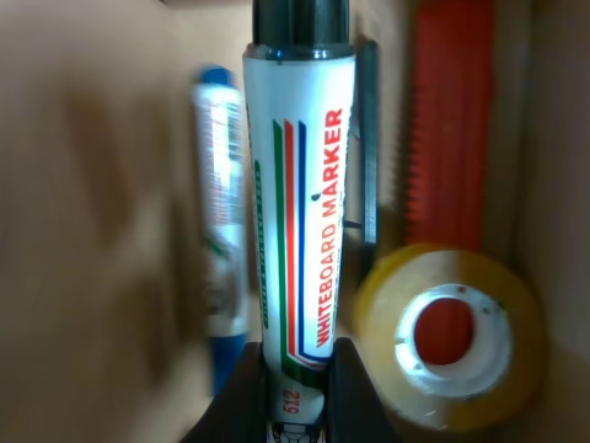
Who's farther from the camera here, point column 96, row 148 or point column 322, row 400? Use a full sentence. -> Between point column 96, row 148 and point column 322, row 400, the more distant from the lens is point column 96, row 148.
How far is point column 468, row 188 from me, looking through this camera (centimeters)? Use a full sentence. -> Point column 468, row 188 lies at roughly 13.3cm from the camera.
Let me know the depth of point column 534, row 185. I need it in centimeters. Use a full sentence. -> The depth of point column 534, row 185 is 12.8cm.
What's the distance to point column 500, row 85 from the camera position (centimeters)? Use a full sentence. -> The estimated depth of point column 500, row 85 from the camera is 13.3cm.
depth from camera for point column 488, row 422
I need it in centimeters. Use a full sentence. -> The depth at point column 488, row 422 is 11.8cm.
Has point column 505, row 84 got more than 20cm of space between it and the camera? -> No
How much is the distance from point column 468, row 188 to point column 488, row 422 (centimeters)? Use a full sentence. -> Measured in 3D, the distance from point column 468, row 188 to point column 488, row 422 is 7.2cm.
